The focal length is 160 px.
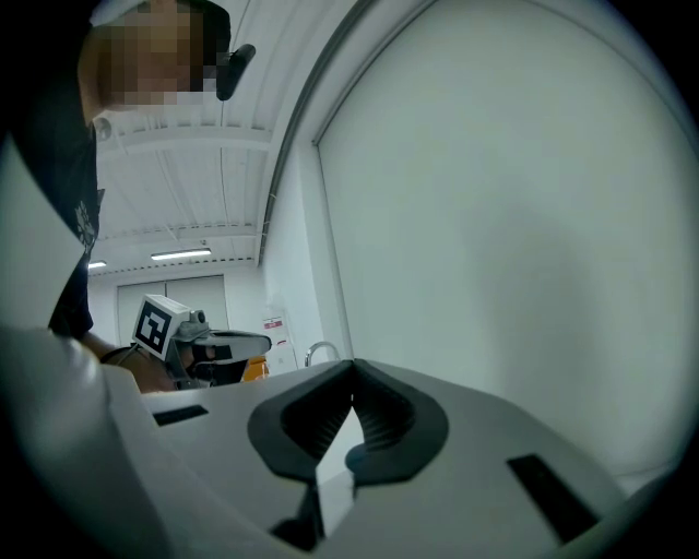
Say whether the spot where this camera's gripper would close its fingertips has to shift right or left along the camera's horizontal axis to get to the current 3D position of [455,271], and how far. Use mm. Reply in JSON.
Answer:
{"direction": "right", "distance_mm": 317}

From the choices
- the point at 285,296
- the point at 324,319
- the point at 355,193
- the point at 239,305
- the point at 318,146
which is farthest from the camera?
the point at 239,305

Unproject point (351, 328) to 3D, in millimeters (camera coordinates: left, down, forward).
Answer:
(0, 288, 944)

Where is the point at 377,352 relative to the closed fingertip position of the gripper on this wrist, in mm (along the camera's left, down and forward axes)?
(-135, 304, 655)

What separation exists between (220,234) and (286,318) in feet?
6.994

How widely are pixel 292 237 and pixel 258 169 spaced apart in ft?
3.979

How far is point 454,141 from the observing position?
37.3 centimetres

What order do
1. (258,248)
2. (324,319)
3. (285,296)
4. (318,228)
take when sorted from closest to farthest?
(324,319)
(318,228)
(285,296)
(258,248)

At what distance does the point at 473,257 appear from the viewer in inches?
15.50

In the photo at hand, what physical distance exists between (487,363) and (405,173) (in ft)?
2.271

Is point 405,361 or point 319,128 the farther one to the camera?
point 319,128

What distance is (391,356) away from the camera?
0.683m

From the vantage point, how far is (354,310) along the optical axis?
909 millimetres

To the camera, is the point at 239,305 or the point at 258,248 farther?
the point at 239,305

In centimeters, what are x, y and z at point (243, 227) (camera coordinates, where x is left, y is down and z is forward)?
(198.7, -94.8, 264.7)

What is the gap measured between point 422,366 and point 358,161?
1007 millimetres

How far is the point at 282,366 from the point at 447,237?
187.9 cm

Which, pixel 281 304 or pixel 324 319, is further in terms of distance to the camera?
pixel 281 304

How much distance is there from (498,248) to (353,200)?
711mm

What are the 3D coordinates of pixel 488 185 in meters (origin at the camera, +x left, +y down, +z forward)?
(-0.368, -0.252, 0.328)

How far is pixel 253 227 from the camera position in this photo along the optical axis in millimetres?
2753

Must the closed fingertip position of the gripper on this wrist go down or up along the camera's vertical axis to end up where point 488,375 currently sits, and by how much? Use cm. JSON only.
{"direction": "down", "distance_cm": 22.2}

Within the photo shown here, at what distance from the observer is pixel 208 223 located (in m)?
2.220

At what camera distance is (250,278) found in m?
4.137

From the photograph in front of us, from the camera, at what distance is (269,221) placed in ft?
8.113

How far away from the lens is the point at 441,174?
0.434 m

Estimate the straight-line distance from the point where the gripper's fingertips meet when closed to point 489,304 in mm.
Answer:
455
